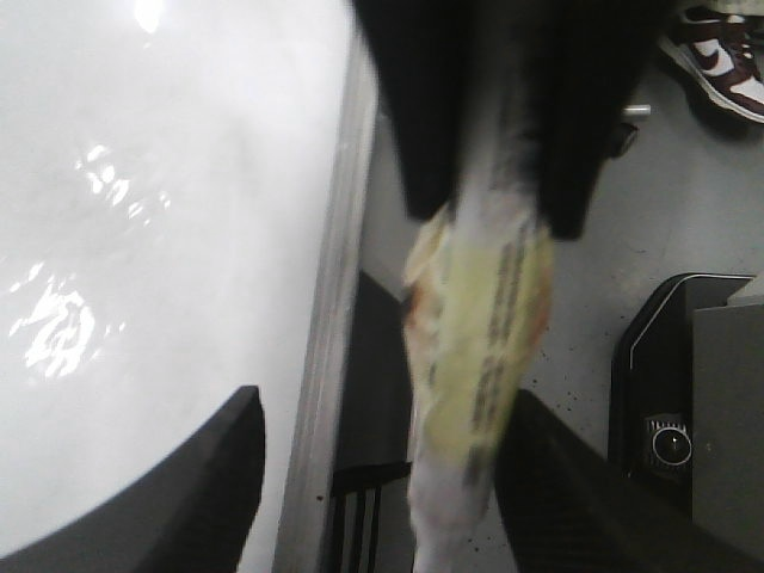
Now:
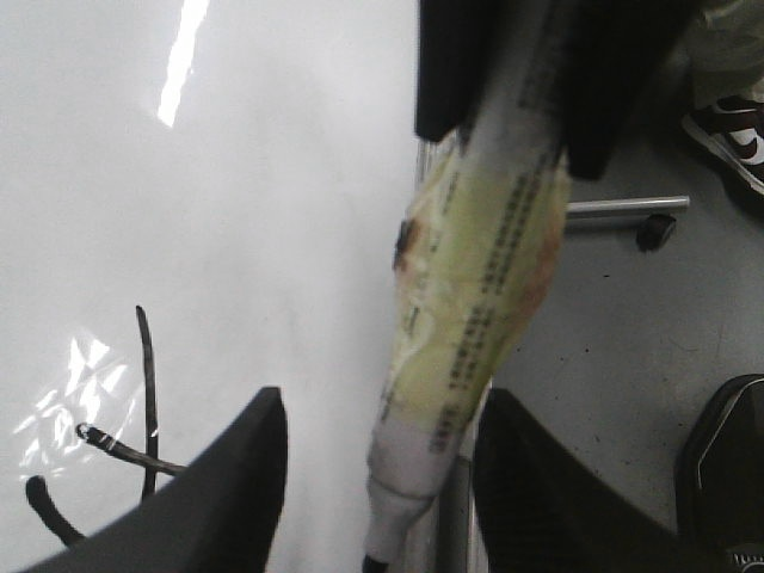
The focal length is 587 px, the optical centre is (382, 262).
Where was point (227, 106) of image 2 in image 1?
out of view
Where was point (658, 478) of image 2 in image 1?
[598, 362]
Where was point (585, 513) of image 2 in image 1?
on the gripper
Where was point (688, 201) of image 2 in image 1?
[649, 110]
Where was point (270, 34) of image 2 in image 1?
out of view
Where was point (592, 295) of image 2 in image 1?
hidden
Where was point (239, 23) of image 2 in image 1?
out of view
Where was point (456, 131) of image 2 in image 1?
moved
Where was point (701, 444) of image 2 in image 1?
[637, 331]
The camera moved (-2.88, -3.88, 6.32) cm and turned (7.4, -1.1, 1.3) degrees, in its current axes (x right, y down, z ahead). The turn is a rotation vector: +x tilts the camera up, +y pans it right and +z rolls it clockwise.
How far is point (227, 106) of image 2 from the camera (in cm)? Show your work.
Same point in image 1: out of view, so can't triangulate
Depth by eye: about 21.2 cm
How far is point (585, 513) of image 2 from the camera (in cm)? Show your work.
Same point in image 1: it moves with the camera, so can't triangulate
Depth by eye: about 7.4 cm
